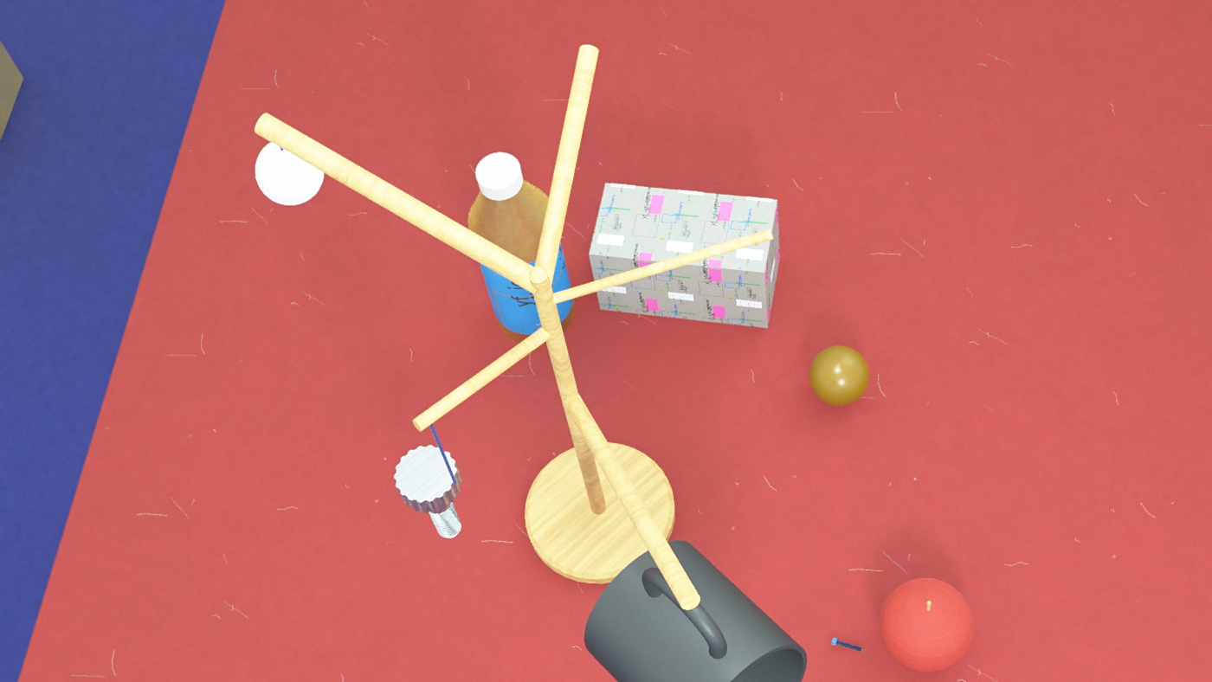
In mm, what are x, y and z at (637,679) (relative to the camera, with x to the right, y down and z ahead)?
(18, 193, 1012)

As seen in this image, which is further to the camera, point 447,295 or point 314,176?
point 447,295

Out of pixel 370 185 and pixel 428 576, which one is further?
pixel 428 576

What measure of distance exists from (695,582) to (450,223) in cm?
24.8

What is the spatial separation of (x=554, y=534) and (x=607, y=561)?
43 millimetres

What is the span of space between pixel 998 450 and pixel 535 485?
32.7cm

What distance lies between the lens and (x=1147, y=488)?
122.5 cm

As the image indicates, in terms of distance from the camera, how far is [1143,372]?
1.270m

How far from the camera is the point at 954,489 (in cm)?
124.0

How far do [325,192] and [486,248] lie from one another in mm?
470

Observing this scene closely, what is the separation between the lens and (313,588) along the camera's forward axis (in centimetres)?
125.4

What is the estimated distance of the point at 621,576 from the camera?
1026mm

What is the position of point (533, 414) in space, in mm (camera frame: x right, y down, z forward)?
(-53, 54, 1306)

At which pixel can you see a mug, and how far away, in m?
[681,638], 0.997 m

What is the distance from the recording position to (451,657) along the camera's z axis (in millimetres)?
1217

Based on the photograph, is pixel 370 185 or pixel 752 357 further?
pixel 752 357

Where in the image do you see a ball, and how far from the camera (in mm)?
[286, 176], 1027 mm

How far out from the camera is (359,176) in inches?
39.41

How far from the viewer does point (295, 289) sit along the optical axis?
54.52 inches
